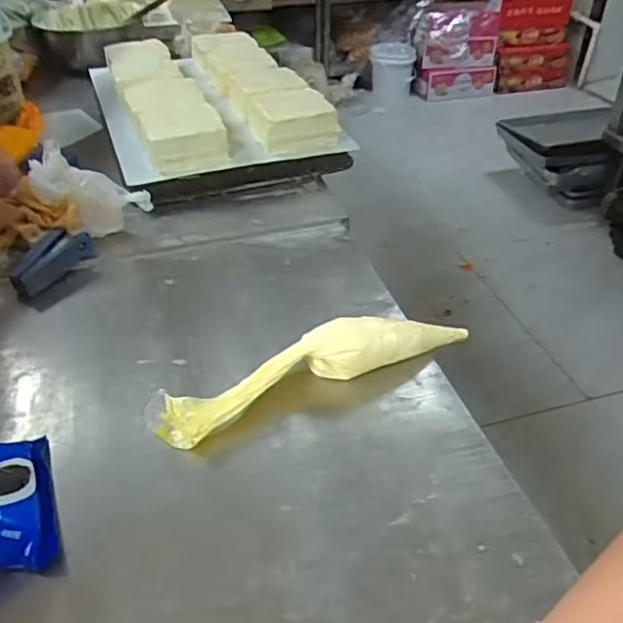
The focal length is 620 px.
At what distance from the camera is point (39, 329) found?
772mm

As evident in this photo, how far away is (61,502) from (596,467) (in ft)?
4.483

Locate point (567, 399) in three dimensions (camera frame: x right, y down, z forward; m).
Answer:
(0.725, 0.249, 1.754)

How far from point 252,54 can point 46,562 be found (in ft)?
3.651

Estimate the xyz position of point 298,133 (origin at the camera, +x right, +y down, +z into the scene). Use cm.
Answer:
(-2.2, -30.8, 107.1)

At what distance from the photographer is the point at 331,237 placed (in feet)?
3.164

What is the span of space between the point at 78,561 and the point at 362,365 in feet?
1.107

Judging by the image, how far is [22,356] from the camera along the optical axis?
73.7cm

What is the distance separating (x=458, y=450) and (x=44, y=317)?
536 millimetres

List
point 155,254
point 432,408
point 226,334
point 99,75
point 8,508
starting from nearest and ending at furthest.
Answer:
point 8,508
point 432,408
point 226,334
point 155,254
point 99,75

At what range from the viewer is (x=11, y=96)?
127.4 centimetres

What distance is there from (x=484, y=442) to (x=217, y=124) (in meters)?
0.688

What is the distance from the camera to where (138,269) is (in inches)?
35.06

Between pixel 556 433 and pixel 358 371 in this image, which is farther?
pixel 556 433

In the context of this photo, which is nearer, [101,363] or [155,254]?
[101,363]

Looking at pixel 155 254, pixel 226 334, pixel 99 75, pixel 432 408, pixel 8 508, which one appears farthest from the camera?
pixel 99 75

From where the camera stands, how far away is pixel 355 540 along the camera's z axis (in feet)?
1.787

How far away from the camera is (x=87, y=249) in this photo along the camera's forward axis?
2.891 feet

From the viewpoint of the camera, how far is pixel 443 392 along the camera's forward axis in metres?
0.684

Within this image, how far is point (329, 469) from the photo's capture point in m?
0.597

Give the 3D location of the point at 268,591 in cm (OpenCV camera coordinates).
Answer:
(-3.5, 22.8, 50.7)

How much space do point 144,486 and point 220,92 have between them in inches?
34.15

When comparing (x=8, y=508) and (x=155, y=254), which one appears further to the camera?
(x=155, y=254)
